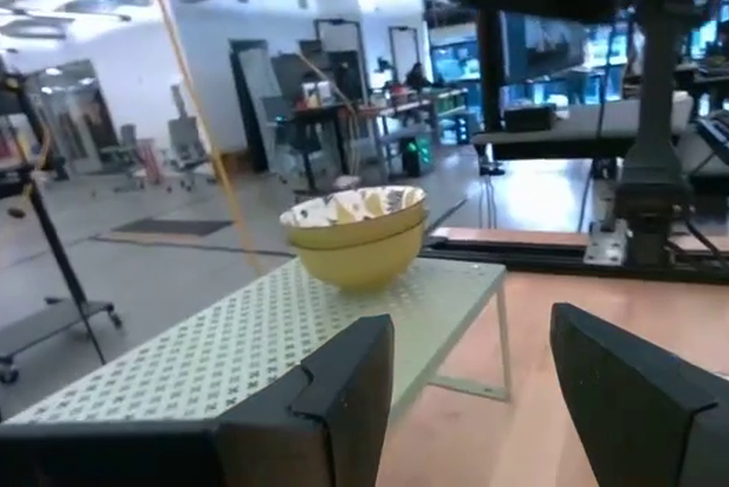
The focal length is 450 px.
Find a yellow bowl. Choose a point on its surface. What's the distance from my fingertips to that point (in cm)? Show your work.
Where the fingertips would meet: pixel (467, 321), depth ≈ 11.0 cm
Yellow bowl: pixel (356, 267), depth ≈ 32.9 cm
Forward = object depth − fingertip depth = 32.9 − 11.0 = 21.9 cm
Right of the fingertips ≈ -6.1 cm
Down from the fingertips ≈ -0.1 cm
Distance = √(forward² + right² + down²) = √(21.9² + (-6.1)² + (-0.1)²) = 22.7 cm
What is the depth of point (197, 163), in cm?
532.3
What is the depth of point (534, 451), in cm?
36.2
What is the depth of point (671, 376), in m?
0.068
